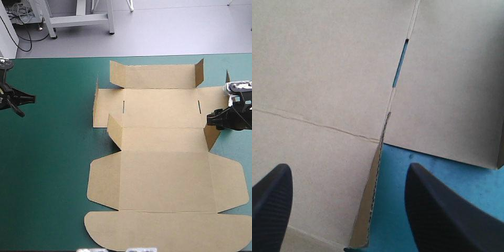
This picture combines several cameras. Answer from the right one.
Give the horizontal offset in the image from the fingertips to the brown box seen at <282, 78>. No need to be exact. 3 inches to the left to line up with the brown box seen at <282, 78>.
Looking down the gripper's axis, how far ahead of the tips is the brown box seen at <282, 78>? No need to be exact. It's 8 inches.
